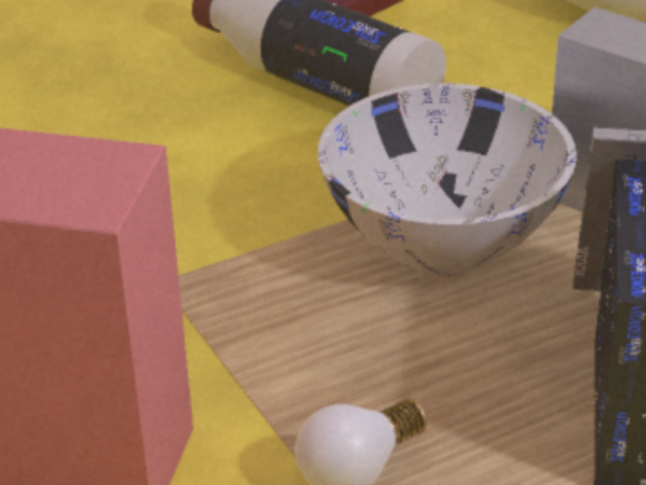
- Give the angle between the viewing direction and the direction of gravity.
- 54 deg.
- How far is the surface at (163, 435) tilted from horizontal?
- 90 deg.
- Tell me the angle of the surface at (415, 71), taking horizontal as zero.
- 90 deg.
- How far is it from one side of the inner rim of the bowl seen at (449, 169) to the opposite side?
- 11.8 cm.
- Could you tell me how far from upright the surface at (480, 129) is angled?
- 27 deg.
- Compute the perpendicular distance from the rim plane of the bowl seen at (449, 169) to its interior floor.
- 5.5 cm.
